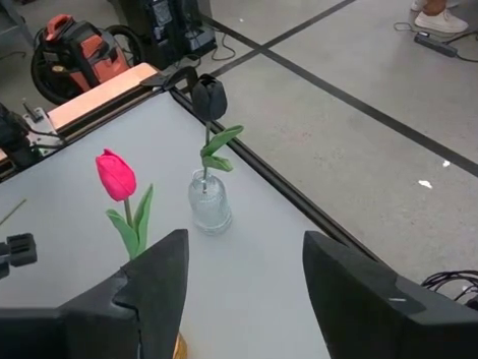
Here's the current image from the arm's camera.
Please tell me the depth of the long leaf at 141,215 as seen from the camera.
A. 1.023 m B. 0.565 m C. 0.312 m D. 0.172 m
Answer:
C
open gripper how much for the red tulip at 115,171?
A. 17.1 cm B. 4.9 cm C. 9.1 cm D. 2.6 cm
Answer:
D
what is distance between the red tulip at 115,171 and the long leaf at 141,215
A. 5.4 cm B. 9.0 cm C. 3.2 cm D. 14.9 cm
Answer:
A
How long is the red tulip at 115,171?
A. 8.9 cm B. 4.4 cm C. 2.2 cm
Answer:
B
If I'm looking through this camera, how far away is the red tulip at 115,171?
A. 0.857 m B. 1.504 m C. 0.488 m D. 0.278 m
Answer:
D
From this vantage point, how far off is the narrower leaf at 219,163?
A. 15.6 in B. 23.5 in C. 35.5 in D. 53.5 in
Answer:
A
